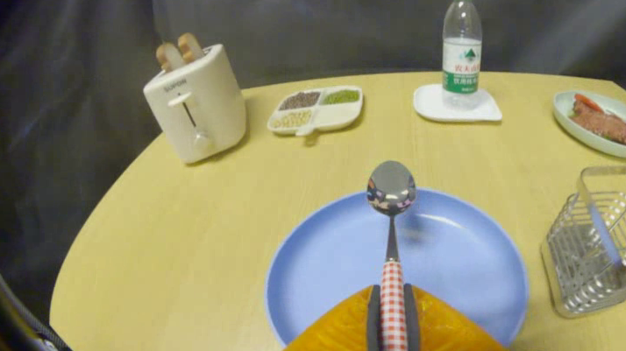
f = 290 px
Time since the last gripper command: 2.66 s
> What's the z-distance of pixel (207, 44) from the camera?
About 73.3 cm.
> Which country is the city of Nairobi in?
Nairobi is in Kenya.
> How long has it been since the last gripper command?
2.66 s
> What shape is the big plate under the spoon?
Round
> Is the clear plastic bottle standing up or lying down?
Standing upright
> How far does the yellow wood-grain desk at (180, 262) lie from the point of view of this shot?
About 30.5 cm.
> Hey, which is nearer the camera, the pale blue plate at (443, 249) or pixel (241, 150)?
The pale blue plate at (443, 249).
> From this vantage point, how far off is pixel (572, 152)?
About 28.1 cm.
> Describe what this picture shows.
A gripper holds a spoon with a checked handle over a blue plate on a wooden table, with a toaster, a divided dish, a bottle, a plate of food and a metal basket around it.
